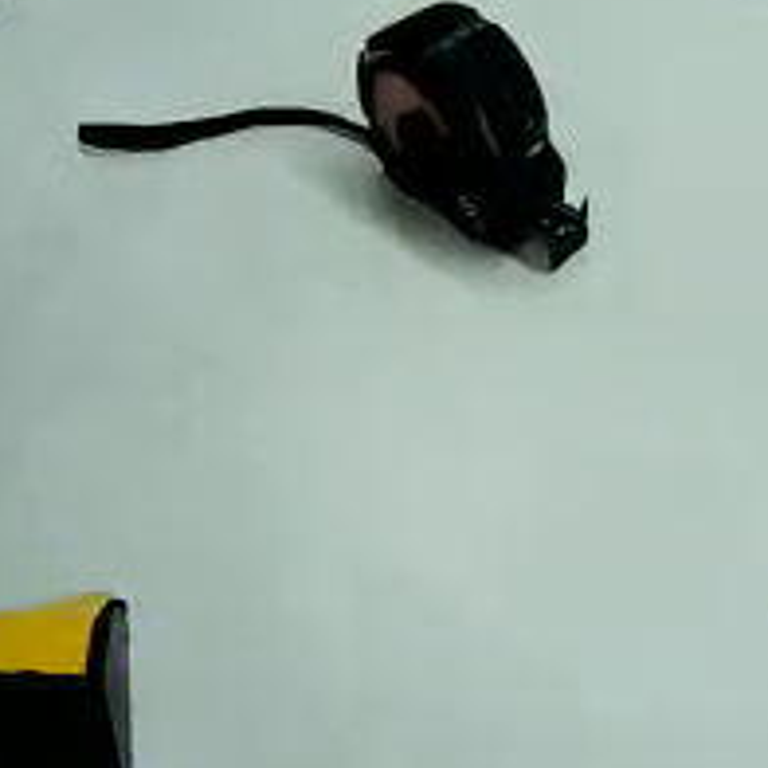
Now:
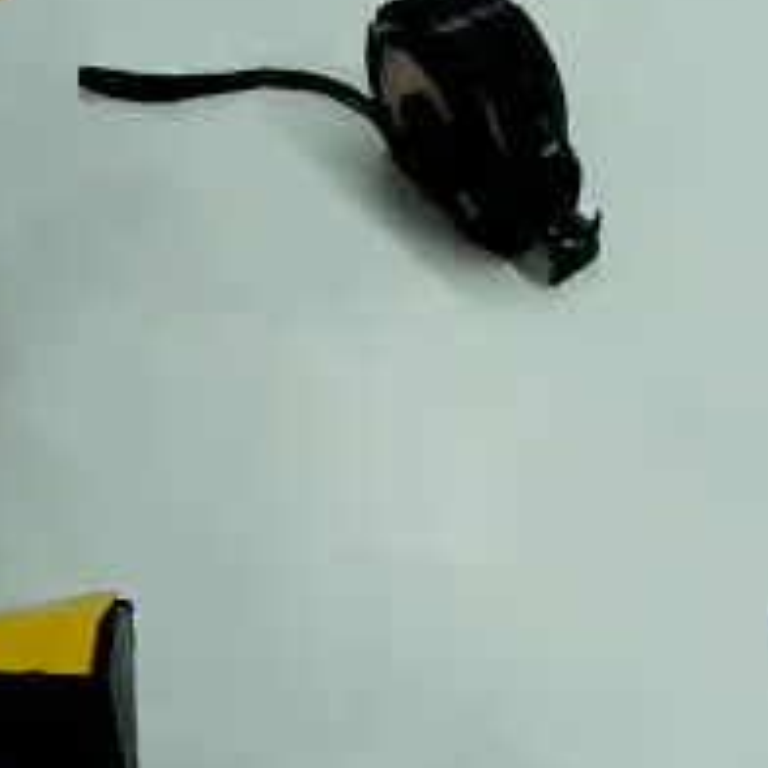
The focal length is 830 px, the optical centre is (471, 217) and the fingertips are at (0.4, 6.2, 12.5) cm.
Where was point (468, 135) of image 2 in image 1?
[463, 143]
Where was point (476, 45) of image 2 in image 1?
[462, 62]
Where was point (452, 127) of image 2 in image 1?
[448, 138]
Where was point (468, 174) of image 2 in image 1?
[465, 179]
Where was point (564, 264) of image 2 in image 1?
[560, 250]
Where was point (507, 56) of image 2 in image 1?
[491, 70]
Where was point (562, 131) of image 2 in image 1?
[544, 131]
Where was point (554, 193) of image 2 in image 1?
[543, 188]
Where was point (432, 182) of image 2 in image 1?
[429, 192]
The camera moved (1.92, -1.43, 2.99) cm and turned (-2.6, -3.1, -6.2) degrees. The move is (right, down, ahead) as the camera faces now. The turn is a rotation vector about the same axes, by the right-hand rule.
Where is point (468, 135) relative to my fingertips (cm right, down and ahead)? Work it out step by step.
In image 1: (463, 143)
Lens distortion: small
With the camera's turn undone = (463, 143) rotated by (2.6, 3.1, 6.2) degrees = (518, 107)
Shift in x = 518 - 468 = 50 px
Pixels from centre = 518 - 471 = 47 px
Depth = (focal length × move right - pixels from centre × move ahead) / shift = (830 × 1.92 - 47 × 2.99) / 50 = (1593.6 - 140.53) / 50 = 1453.07 / 50 = 29.1 cm
Right of the camera = (x - centre x) × depth / focal length = (468 - 471) × 29.1 / 830 = -0.1 cm
Down from the camera = (y - centre y) × depth / focal length = (135 - 217) × 29.1 / 830 = -2.9 cm
Offset = (right, down, depth) - fingertips = (-0.1, -2.9, 29.1) - (0.4, 6.2, 12.5) = (-0.5, -9.1, 16.6) cm
Would closing now pinch that exact spot? no
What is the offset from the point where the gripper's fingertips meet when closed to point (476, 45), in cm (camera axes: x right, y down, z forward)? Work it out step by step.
In image 1: (462, 62)
Lens distortion: small
With the camera's turn undone = (462, 62) rotated by (2.6, 3.1, 6.2) degrees = (526, 25)
Shift in x = 526 - 476 = 50 px
Pixels from centre = 526 - 471 = 55 px
Depth = (focal length × move right - pixels from centre × move ahead) / shift = (830 × 1.92 - 55 × 2.99) / 50 = (1593.6 - 164.45) / 50 = 1429.15 / 50 = 28.6 cm
Right of the camera = (x - centre x) × depth / focal length = (476 - 471) × 28.6 / 830 = 0.2 cm
Down from the camera = (y - centre y) × depth / focal length = (45 - 217) × 28.6 / 830 = -5.9 cm
Offset = (right, down, depth) - fingertips = (0.2, -5.9, 28.6) - (0.4, 6.2, 12.5) = (-0.2, -12.1, 16.1) cm
Would closing now pinch that exact spot? no
